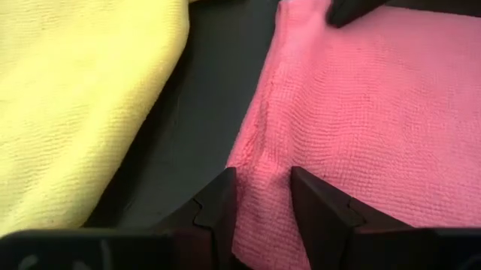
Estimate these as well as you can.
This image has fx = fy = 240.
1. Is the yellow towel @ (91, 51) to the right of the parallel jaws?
nope
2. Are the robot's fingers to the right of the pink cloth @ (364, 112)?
nope
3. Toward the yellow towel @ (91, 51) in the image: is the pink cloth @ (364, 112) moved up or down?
up
